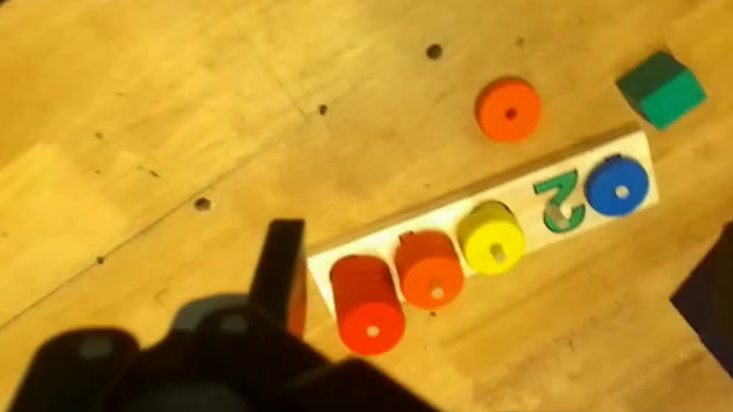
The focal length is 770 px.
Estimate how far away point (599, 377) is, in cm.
54.8
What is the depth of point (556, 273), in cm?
50.4
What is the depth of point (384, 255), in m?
0.465
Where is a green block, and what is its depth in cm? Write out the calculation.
Position in the image: (665, 91)
Opposite edges: (641, 61), (682, 117)
Apparent size = √((682 − 641)² + (117 − 61)²) = 69 px
Real size ≈ 3.9 cm
Distance = focal length × real size / apparent size = 770 × 3.9 / 69 = 43.5 cm
